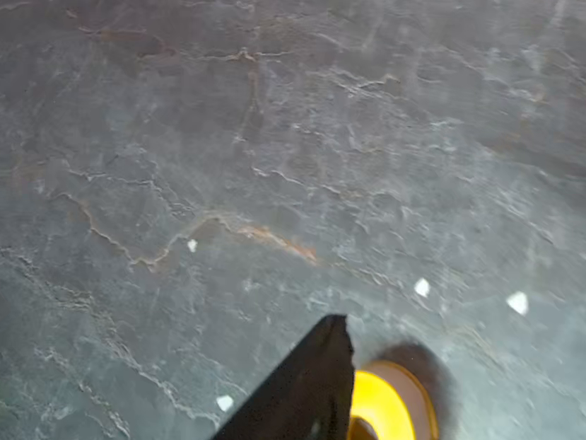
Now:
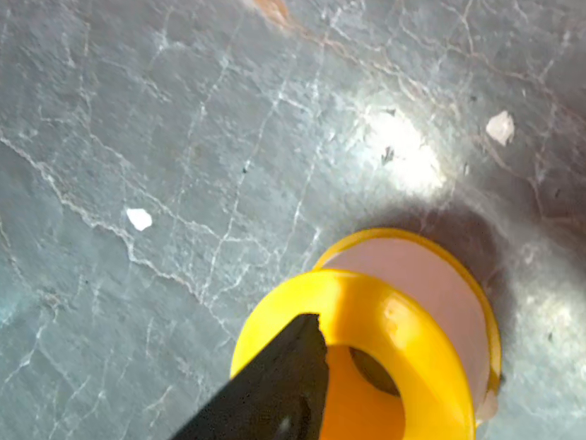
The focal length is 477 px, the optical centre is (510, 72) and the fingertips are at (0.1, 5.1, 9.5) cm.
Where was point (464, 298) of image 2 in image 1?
[412, 389]
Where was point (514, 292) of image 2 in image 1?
[439, 381]
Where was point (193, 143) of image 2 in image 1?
[261, 342]
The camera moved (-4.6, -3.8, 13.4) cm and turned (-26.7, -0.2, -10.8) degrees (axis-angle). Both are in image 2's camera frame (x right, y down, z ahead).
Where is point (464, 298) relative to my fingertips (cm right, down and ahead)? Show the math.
In image 1: (412, 389)
Lens distortion: small, but non-square pixels can throw off triangulation
Estimated depth ≈ 11.3 cm
Right of the camera ≈ -1.1 cm
Down from the camera ≈ 5.0 cm
From the fingertips = (right, down, depth) - fingertips = (-1.1, 5.0, 11.3) - (0.1, 5.1, 9.5) = (-1.2, -0.1, 1.8) cm
Would closing now pinch that exact spot? no
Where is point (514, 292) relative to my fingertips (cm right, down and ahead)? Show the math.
In image 1: (439, 381)
Lens distortion: small, but non-square pixels can throw off triangulation
Estimated depth ≈ 11.8 cm
Right of the camera ≈ 0.1 cm
Down from the camera ≈ 5.1 cm
From the fingertips = (right, down, depth) - fingertips = (0.1, 5.1, 11.8) - (0.1, 5.1, 9.5) = (0.0, 0.0, 2.3) cm
Would closing now pinch that exact spot? no
